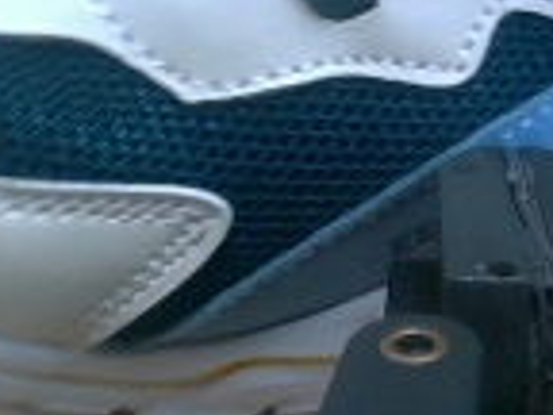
How much farther away does the point at column 51, row 278 sit than the point at column 524, row 351?
A: 4 in
B: 1 in
C: 2 in
D: 9 in
Answer: B
depth of the point at column 374, row 36
A: 3 in
B: 4 in
Answer: B
Range to the point at column 128, row 13?
A: 4 in
B: 1 in
C: 2 in
D: 3 in
Answer: A
I need to know if the point at column 128, row 40 is closer than 6 in to the camera.
A: No
B: Yes
Answer: B
Along the viewing direction, how far away is the point at column 493, row 128? Round it.
Answer: 4 in
Where along the depth axis is the point at column 485, row 105, counting from the camera?
A: 7 in
B: 2 in
C: 4 in
Answer: C
